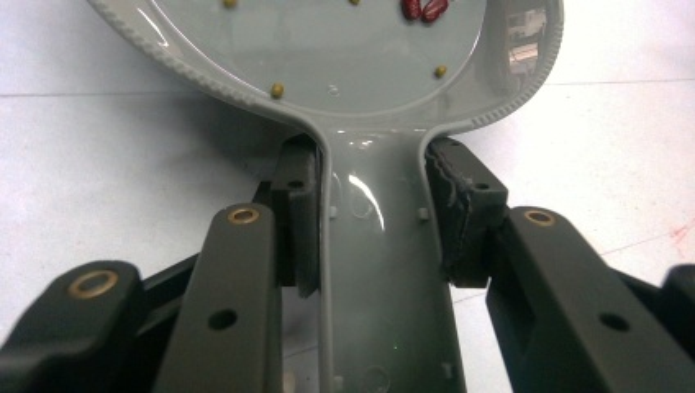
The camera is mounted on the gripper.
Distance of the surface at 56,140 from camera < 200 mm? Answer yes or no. Yes.
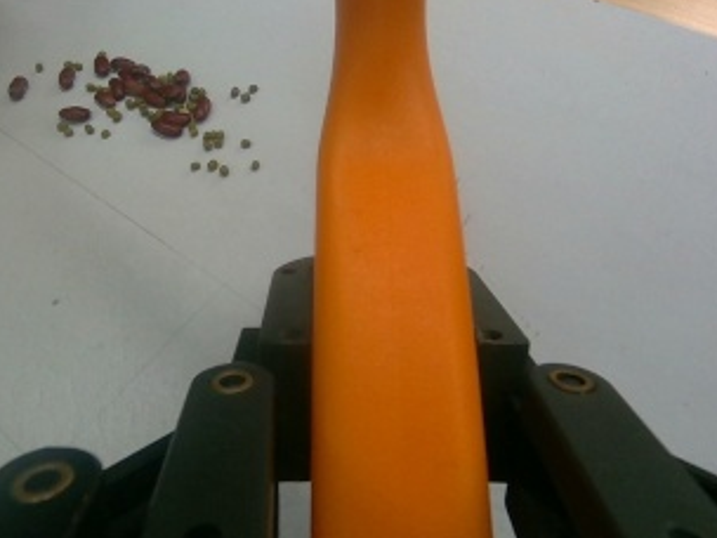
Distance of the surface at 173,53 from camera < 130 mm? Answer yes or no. No.
